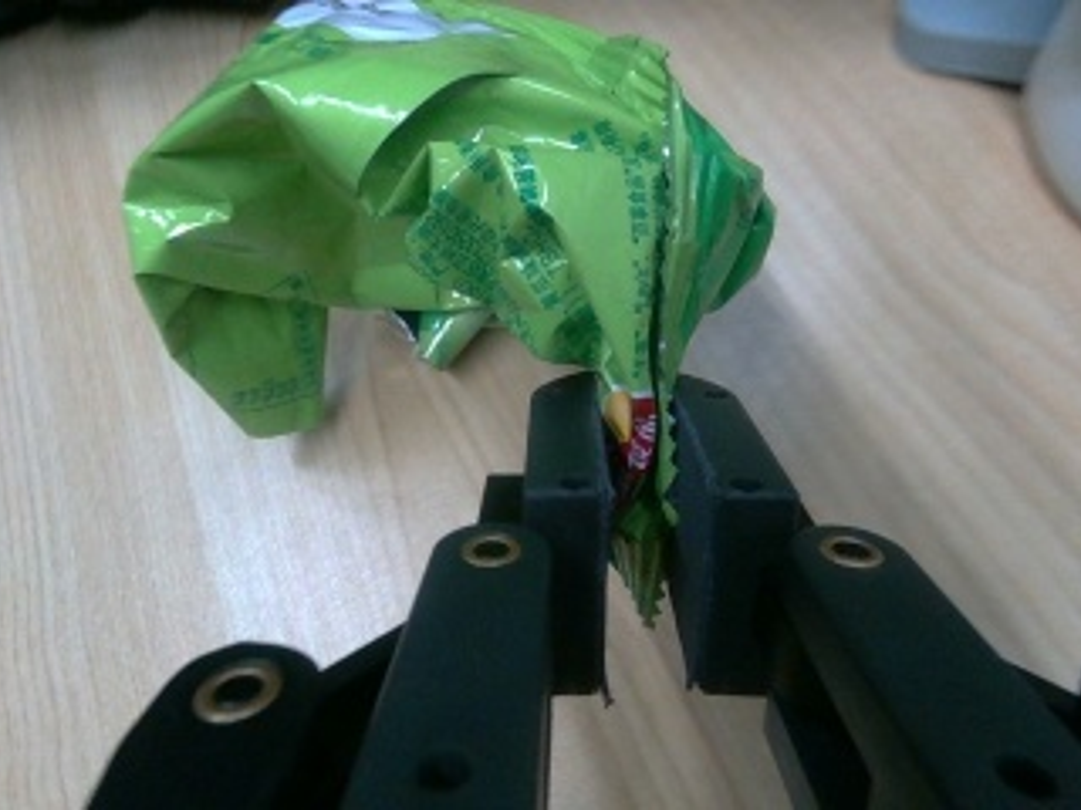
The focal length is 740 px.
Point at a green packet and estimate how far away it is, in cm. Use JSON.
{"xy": [447, 160], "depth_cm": 8.8}
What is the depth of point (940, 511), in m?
0.138
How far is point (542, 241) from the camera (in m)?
0.092
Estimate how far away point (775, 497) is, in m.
0.075
